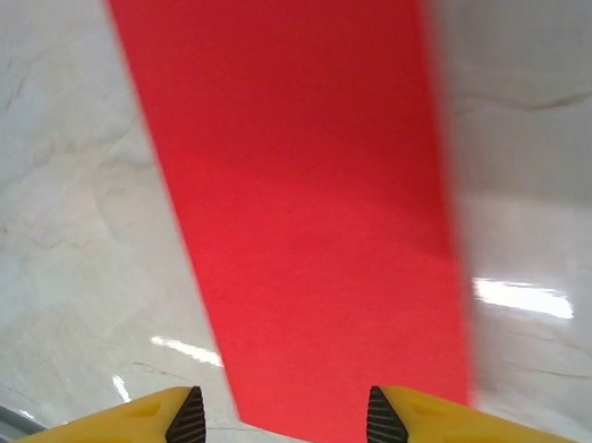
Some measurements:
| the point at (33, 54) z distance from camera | 17 cm |
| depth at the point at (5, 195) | 21 cm |
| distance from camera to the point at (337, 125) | 14 cm |
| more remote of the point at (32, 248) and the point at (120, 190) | The point at (32, 248) |
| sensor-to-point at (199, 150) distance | 16 cm |
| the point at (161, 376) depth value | 22 cm |
